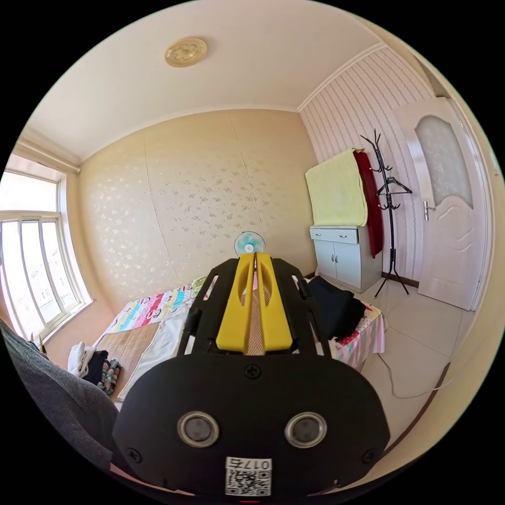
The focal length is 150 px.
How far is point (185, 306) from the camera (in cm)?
130.1
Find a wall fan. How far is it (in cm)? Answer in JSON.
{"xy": [246, 242], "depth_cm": 168.8}
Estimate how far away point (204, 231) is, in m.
1.860
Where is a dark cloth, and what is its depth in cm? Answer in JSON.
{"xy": [341, 313], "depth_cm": 50.0}
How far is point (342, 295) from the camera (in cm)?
53.6
